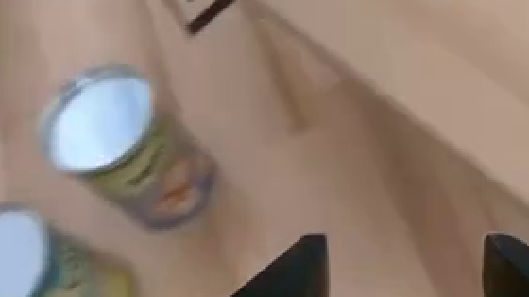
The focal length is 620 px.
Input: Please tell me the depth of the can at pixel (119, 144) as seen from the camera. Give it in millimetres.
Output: 333 millimetres
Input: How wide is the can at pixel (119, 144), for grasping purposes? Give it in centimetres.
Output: 5.9 centimetres
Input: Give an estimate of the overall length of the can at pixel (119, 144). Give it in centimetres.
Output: 11.1 centimetres
